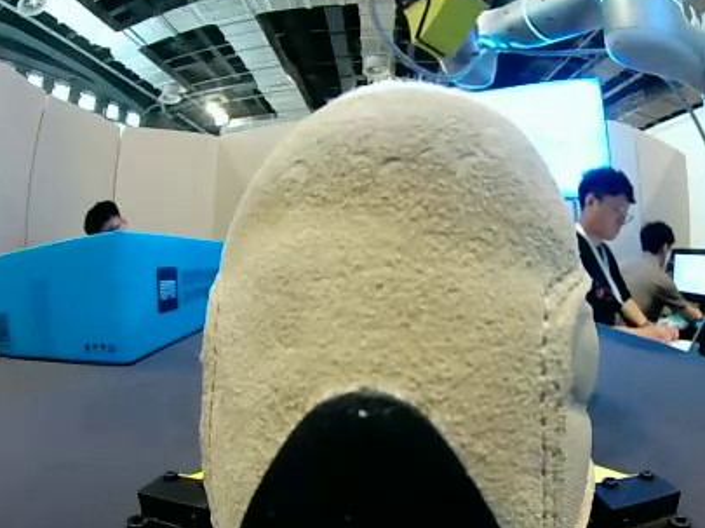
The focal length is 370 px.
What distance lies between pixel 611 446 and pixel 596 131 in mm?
1794

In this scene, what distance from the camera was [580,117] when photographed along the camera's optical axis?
146.4 cm

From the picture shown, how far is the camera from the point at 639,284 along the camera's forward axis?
1.45 m

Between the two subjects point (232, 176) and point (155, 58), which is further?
point (155, 58)

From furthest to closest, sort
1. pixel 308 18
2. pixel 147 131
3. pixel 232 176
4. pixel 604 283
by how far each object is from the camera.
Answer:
pixel 308 18 > pixel 232 176 > pixel 147 131 > pixel 604 283

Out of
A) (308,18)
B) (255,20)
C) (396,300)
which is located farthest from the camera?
(308,18)

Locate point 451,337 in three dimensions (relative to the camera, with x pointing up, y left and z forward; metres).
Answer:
(-0.010, -0.013, 0.048)

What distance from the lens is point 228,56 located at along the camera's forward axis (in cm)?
408.2

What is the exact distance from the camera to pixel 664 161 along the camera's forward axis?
198.7 cm

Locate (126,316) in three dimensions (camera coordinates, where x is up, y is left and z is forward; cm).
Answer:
(-4.6, 24.7, 34.1)

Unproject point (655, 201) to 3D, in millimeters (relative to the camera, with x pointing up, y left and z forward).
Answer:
(546, -2109, 1952)

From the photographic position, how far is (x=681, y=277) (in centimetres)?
172.2

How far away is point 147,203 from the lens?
2374 millimetres

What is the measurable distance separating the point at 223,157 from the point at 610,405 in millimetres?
3010

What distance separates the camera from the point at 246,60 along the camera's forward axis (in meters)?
3.88

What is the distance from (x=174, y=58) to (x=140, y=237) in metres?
4.98

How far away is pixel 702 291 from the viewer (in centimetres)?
152.6

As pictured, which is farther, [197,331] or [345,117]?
[197,331]

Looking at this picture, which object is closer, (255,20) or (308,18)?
(255,20)

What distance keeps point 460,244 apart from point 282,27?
4760 millimetres

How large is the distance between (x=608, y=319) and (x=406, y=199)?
1.48 meters

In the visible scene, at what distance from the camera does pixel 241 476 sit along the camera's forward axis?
5.0cm
